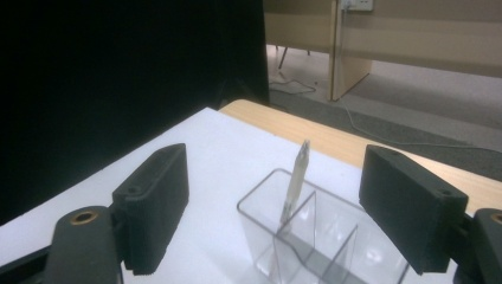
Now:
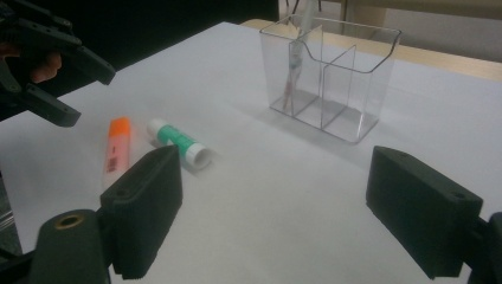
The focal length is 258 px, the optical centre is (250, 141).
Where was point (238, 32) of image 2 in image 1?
[222, 125]
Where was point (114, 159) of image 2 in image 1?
out of view
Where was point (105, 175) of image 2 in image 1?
out of view
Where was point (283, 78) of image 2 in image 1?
[268, 256]
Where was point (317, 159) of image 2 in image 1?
out of view
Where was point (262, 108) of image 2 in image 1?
[244, 264]
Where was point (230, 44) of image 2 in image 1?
[212, 144]
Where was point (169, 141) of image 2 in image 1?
out of view
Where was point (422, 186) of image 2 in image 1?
on the gripper
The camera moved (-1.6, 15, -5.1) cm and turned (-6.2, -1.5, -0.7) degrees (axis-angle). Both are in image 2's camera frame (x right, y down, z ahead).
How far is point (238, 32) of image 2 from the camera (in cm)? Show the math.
Same point in image 1: (222, 125)
Lens distortion: small
With the camera's turn undone = (222, 125) rotated by (6.2, 1.5, 0.7) degrees = (229, 96)
Parallax in y = 96 - 32 = 64 px
Pixels from centre = 96 - 141 = -45 px
Depth = (focal length * move down - pixels from centre * move ahead) / parallax = (258 * 15 - (-45) * (-5.1)) / 64 = (3870 - 229.5) / 64 = 3640.5 / 64 = 56.9 cm
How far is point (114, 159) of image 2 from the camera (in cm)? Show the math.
Same point in image 1: out of view, so can't triangulate
Depth by eye ~ 28.9 cm
